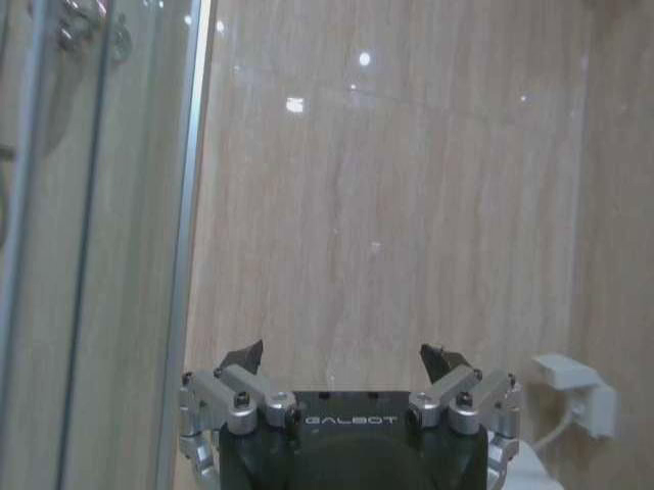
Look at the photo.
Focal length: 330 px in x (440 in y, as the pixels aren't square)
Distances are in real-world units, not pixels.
The straight-line distance between the spot at pixel x=299, y=263 and the spot at pixel x=559, y=195 is six hundred six millimetres.
In the real scene, the spot at pixel x=445, y=427 and the spot at pixel x=420, y=57 are separated by seven hundred forty-six millimetres, point to point.
The spot at pixel x=432, y=331 lies at a distance from the spot at pixel x=384, y=258 of about one hundred fifty-five millimetres.
The image puts the spot at pixel x=559, y=195 at a depth of seven hundred sixty-three millimetres.
Seen from the camera, of the spot at pixel x=420, y=57 and the spot at pixel x=445, y=427 the further one is the spot at pixel x=420, y=57.
Seen from the camera, the spot at pixel x=279, y=423 lies at a depth of one hundred twenty-one millimetres.
